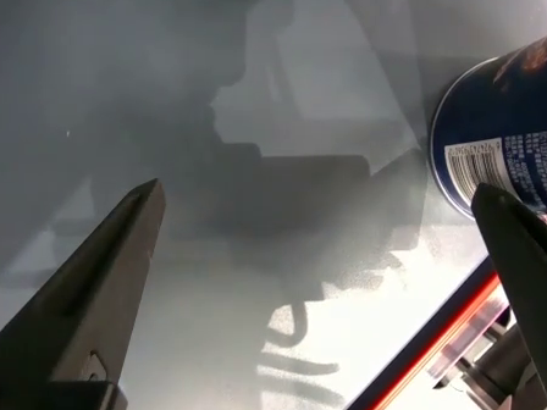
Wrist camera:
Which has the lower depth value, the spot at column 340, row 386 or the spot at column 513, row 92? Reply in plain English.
The closer one is the spot at column 513, row 92.
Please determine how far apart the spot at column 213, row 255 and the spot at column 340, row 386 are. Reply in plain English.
Around 7.5 centimetres.
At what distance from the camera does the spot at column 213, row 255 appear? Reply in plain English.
Approximately 15.7 centimetres.
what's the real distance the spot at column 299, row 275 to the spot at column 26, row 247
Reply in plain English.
Looks like 10.5 centimetres.
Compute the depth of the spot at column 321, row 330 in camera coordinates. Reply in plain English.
16.0 centimetres from the camera.
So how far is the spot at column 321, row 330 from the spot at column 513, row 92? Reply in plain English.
That's roughly 10.7 centimetres.
